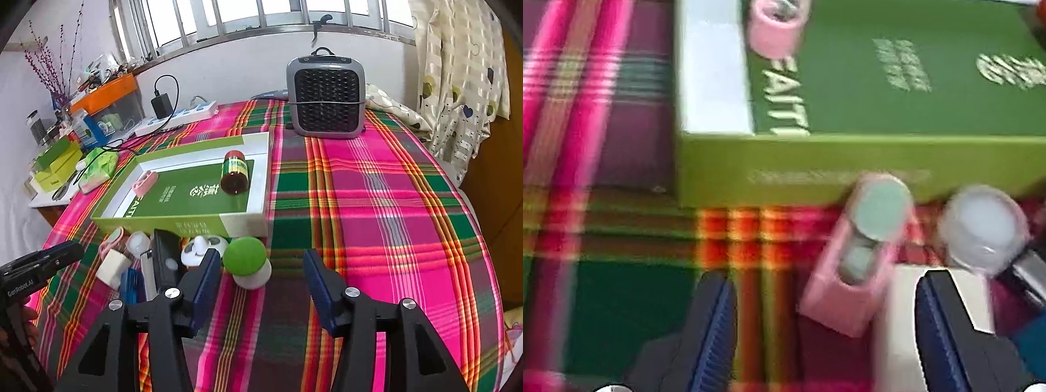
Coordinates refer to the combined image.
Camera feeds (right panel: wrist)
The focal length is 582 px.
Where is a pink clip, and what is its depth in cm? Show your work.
Location: (778, 13)
Edges: (748, 12), (803, 30)
Span in the image = √((803 - 748)² + (30 - 12)²) = 58 px
True span ≈ 2.3 cm
Depth = focal length × true span / span in the image = 582 × 2.3 / 58 = 23.1 cm
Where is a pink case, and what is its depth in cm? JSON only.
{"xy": [857, 266], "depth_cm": 15.8}
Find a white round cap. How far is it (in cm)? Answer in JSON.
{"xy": [982, 228], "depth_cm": 17.8}
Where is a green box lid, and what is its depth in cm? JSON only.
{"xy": [729, 25], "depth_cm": 24.4}
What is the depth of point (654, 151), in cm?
19.4
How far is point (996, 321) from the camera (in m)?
0.17
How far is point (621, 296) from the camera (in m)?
0.16
